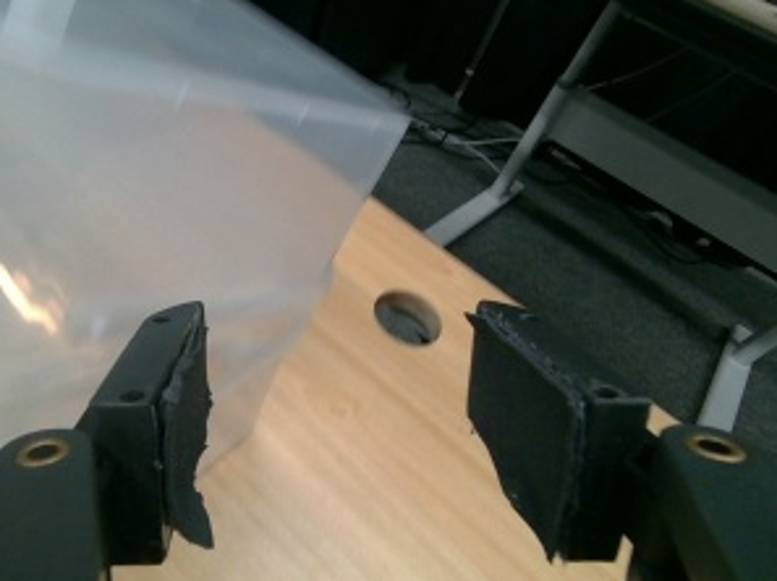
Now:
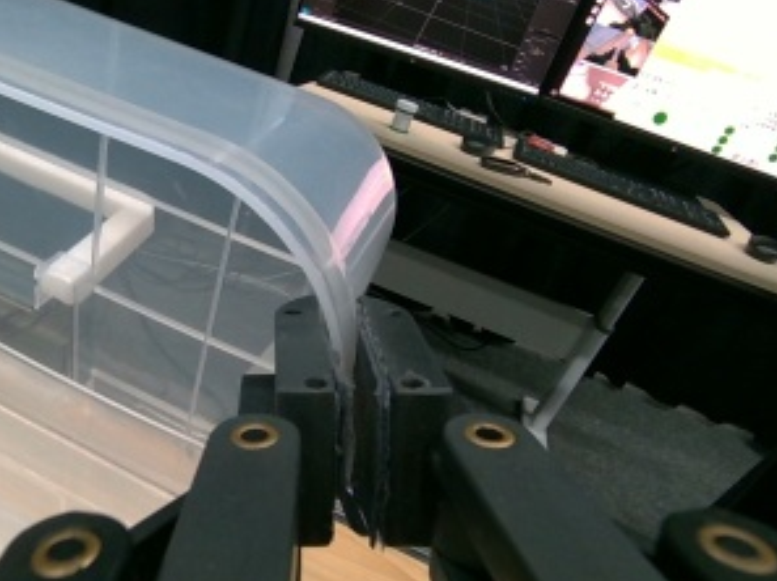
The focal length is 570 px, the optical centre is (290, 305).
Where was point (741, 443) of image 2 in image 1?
out of view
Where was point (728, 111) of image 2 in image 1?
out of view
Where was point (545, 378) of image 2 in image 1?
[772, 311]
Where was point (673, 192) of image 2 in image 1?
out of view
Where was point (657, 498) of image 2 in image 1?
out of view
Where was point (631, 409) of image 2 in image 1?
out of view
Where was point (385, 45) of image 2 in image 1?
out of view
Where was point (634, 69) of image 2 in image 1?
out of view
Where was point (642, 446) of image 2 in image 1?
out of view
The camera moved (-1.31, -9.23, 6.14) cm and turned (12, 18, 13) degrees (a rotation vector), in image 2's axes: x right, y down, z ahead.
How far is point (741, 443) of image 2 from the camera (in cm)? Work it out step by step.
Match in image 1: out of view, so can't triangulate
Estimated depth ≈ 191.2 cm
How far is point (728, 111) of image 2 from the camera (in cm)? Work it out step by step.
Match in image 1: out of view, so can't triangulate
Estimated depth ≈ 121.4 cm
